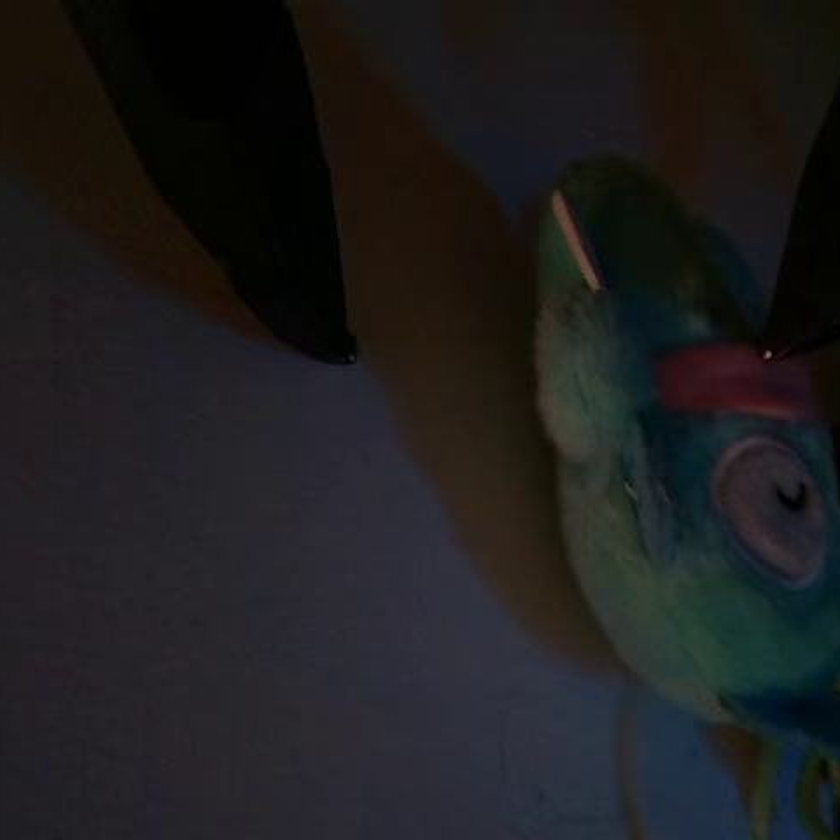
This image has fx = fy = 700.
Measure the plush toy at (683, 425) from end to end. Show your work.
True size ≈ 9.1 cm
Opposite edges: (625, 163), (750, 727)
Size in pixels = √((750 − 625)² + (727 − 163)²) = 578 px
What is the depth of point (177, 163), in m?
0.07
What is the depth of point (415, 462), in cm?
11.0
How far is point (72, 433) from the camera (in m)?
0.09
